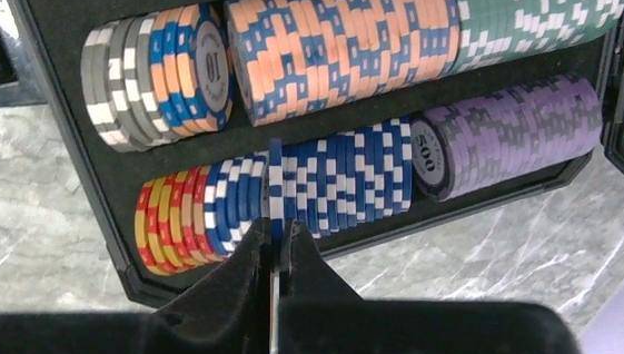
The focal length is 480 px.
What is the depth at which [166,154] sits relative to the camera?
0.510ft

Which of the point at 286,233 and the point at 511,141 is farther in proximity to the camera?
the point at 511,141

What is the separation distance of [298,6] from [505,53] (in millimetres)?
75

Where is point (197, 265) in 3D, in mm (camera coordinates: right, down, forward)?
(-41, 32, 174)

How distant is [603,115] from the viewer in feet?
0.71

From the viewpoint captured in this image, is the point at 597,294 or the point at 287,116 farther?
the point at 597,294

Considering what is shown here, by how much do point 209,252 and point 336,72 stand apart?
0.244 ft

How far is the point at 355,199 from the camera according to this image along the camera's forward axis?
17.1 cm

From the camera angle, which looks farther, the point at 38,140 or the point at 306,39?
the point at 38,140

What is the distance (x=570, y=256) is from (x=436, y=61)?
24.9cm

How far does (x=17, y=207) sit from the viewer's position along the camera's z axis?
0.20m

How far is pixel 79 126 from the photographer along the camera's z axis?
143 millimetres

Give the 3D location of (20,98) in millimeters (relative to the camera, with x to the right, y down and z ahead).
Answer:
(-85, -23, 137)

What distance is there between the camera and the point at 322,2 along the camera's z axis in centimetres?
14.1

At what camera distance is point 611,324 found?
0.41 metres

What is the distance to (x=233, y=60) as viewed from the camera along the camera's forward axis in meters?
0.15

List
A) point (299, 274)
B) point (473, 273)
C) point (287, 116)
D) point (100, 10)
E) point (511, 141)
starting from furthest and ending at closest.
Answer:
point (473, 273) > point (511, 141) > point (287, 116) > point (100, 10) > point (299, 274)

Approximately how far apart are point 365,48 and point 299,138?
0.04m

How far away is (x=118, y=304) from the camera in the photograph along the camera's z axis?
238mm

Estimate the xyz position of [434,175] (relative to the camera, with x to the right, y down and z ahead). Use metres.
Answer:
(0.047, -0.001, 0.188)

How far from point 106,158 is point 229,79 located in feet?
0.15

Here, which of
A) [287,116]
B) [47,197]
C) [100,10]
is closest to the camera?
[100,10]

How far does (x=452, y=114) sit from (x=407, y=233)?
0.179 feet
